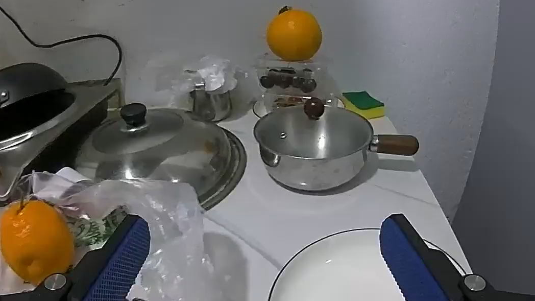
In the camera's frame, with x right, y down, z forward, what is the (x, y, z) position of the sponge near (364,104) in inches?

7.8, -1.9, 23.7

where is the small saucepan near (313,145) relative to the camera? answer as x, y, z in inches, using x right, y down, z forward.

2.8, 1.0, 18.1

